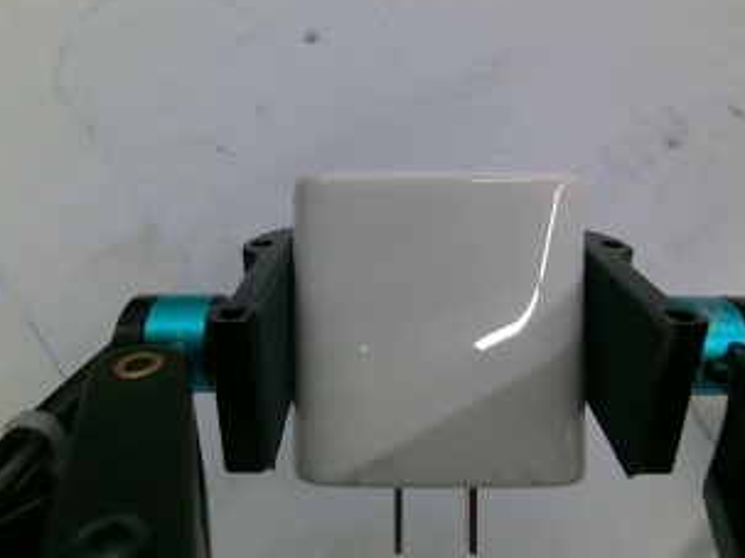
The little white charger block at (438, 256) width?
In reality, the little white charger block at (438, 256) is 1.9 in wide.
